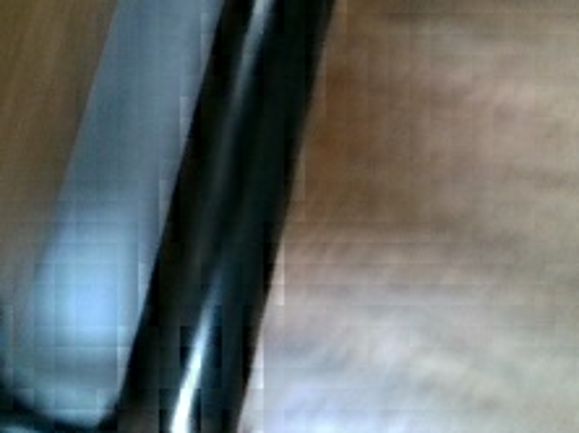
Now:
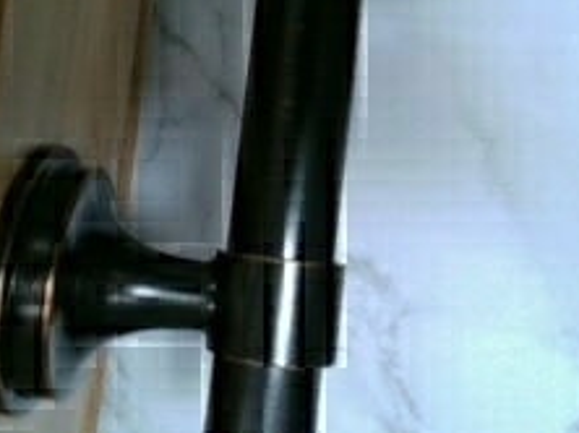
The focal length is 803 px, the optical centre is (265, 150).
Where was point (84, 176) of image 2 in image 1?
on the gripper
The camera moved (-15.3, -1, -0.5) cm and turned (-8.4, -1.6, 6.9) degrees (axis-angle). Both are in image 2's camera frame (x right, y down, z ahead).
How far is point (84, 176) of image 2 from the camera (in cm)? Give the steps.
Same point in image 1: it moves with the camera, so can't triangulate
Depth by eye: about 12.6 cm
